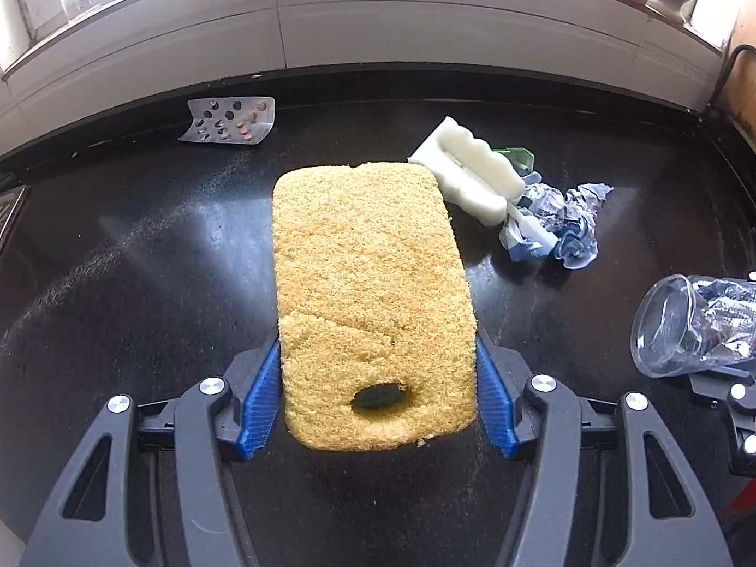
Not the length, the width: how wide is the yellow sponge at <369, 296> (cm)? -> 6.3 centimetres
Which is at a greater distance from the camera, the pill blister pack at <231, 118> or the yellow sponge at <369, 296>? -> The pill blister pack
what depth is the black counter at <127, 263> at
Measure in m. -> 0.232 metres
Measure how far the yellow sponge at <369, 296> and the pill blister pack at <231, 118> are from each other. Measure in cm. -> 31.5 centimetres
